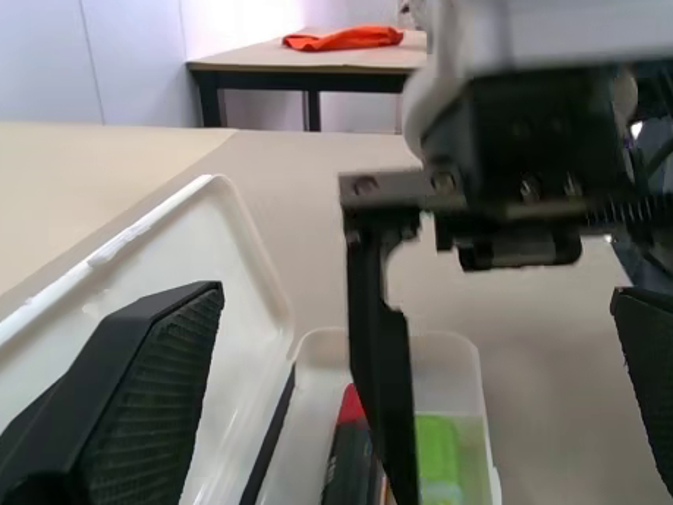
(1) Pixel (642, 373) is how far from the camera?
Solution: 8.7 cm
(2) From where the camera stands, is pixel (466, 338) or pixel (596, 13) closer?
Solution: Pixel (596, 13)
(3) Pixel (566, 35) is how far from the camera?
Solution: 8.8 cm
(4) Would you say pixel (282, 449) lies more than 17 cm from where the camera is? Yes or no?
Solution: Yes
